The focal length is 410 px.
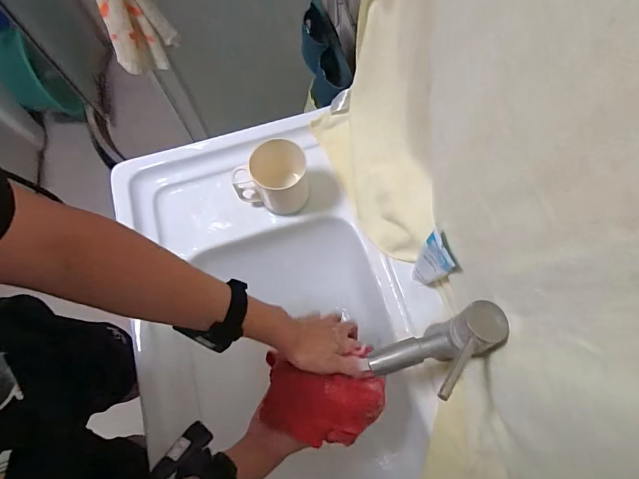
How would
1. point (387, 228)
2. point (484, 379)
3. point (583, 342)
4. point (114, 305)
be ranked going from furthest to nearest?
point (387, 228) → point (484, 379) → point (114, 305) → point (583, 342)

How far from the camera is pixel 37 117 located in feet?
4.97

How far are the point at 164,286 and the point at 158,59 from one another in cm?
59.9

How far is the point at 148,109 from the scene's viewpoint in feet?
5.88

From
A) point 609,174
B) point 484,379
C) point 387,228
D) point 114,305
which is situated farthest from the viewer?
point 387,228

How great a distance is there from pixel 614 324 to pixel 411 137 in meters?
0.37

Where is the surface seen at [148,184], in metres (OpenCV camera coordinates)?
(-0.275, -0.089, 0.653)

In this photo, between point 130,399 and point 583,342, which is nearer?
point 583,342

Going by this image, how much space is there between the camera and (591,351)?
274mm

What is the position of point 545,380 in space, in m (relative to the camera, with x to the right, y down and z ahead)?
(0.192, 0.120, 0.348)

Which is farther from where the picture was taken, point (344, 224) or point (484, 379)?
point (344, 224)

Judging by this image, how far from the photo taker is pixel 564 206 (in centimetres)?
24.3

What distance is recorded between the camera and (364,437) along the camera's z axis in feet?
1.95

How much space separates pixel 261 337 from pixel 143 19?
0.63 m

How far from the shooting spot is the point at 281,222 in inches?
25.72

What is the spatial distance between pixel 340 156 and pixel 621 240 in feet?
1.62

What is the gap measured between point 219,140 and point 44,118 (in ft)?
4.11

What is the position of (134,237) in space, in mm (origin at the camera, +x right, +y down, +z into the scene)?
(-169, -2, 372)

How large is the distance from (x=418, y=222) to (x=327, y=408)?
276mm

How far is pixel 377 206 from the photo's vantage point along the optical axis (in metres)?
0.62

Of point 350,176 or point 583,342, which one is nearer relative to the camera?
point 583,342

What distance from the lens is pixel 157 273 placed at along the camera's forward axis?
37.8 centimetres

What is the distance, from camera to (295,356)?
1.542 feet
